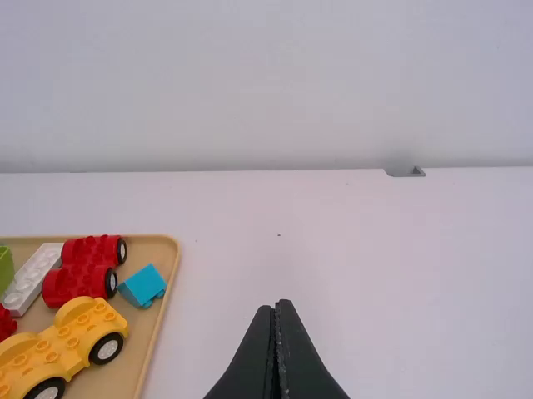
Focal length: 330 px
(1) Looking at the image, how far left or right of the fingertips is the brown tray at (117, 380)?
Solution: 5.0 in to the left
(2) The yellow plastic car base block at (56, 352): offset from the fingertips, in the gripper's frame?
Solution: 6.7 in to the left; 5.6 in down; 4.1 in forward
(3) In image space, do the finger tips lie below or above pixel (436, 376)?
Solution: above
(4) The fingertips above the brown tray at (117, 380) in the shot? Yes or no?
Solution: yes
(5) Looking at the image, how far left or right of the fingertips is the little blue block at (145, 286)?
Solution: 5.0 in to the left
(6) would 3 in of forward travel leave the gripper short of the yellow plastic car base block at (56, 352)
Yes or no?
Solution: yes
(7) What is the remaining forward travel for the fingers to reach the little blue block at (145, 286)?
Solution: roughly 7.0 in
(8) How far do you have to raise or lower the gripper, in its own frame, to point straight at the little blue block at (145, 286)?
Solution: 5.5 in down
